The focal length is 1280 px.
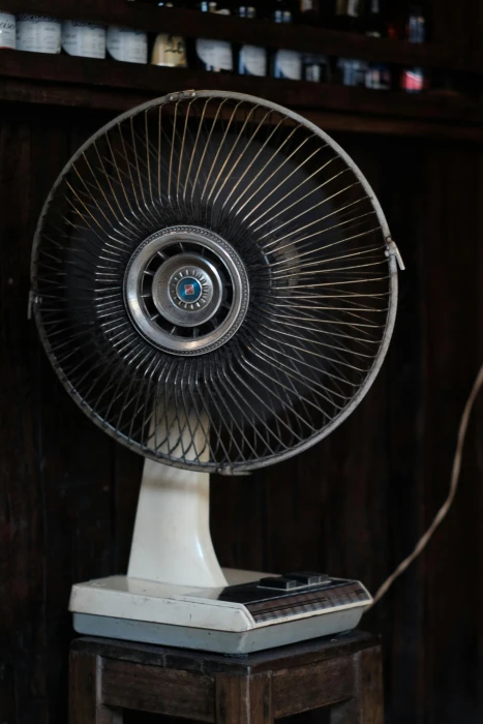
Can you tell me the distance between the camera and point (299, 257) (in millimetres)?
1736

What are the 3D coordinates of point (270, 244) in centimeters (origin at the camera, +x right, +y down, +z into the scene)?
(4, -16, 171)

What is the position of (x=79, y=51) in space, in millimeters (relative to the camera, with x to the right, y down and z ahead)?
(-244, -466, 1918)

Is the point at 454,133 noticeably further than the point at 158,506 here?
Yes

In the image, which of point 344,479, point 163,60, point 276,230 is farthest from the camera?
point 344,479

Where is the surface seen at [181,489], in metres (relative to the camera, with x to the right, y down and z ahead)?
(-0.09, 0.18, 1.85)

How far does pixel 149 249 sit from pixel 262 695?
614mm

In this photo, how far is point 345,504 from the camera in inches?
95.2

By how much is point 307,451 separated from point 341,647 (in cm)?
57

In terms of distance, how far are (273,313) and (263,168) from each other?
0.20m

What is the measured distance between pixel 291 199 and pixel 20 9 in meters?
0.47

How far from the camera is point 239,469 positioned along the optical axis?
172cm

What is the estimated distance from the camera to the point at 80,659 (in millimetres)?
1832

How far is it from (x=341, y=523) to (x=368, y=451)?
0.15m

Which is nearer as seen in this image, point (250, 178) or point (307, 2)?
point (250, 178)

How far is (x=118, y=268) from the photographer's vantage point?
1.76 meters

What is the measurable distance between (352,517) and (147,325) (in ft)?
2.77

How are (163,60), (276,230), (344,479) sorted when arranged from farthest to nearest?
(344,479) > (163,60) > (276,230)

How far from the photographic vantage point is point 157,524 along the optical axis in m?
1.85

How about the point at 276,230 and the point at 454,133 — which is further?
the point at 454,133

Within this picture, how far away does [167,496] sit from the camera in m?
1.85

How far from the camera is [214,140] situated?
1.81 meters

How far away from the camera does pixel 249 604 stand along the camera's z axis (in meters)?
1.71
